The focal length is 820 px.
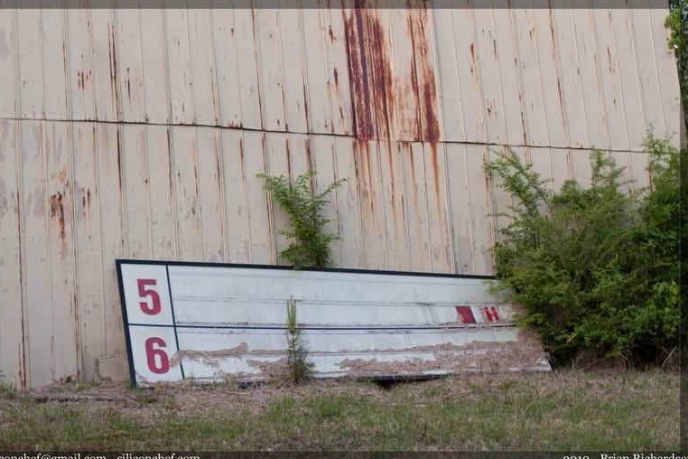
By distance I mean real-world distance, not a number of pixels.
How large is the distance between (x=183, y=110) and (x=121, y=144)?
90cm

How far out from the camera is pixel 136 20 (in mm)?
10234

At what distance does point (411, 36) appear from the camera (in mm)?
11782

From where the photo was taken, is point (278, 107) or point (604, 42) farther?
point (604, 42)

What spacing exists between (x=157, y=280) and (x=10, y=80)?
292cm

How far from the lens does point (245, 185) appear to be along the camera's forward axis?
10359 millimetres

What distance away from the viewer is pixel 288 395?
8.33 meters

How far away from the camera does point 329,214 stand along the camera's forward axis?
10.8 meters

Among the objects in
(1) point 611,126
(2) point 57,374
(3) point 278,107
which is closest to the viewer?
(2) point 57,374

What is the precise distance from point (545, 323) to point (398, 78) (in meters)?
3.96

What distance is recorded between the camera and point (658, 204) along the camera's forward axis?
11.6 m

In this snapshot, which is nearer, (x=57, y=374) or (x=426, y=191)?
(x=57, y=374)

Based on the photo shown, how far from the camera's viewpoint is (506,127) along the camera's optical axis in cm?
1208

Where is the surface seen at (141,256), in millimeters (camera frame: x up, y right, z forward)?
(-315, -2399, 9656)

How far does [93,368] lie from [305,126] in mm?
4092

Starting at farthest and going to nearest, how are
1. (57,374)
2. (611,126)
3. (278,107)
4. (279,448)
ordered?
(611,126) > (278,107) > (57,374) > (279,448)

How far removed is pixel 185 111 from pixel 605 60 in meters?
6.77

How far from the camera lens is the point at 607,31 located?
13.1 metres

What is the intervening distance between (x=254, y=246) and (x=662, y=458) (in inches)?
214

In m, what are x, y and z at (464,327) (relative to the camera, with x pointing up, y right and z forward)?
(-1.27, 1.56, 10.59)

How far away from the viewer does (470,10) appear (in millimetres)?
12265

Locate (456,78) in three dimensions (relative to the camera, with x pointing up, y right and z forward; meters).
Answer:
(2.21, 1.64, 11.95)
